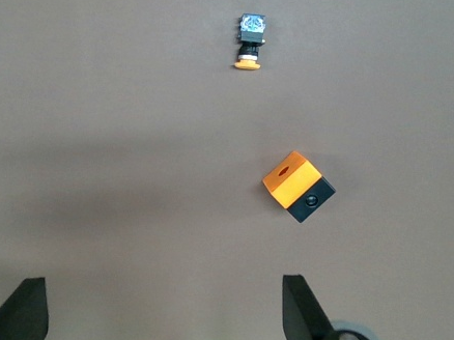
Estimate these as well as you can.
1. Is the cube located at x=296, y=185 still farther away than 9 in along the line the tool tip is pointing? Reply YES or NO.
YES.
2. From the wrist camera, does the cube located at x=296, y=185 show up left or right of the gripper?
Right.
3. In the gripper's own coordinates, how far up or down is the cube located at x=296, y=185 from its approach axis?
2.2 in down.
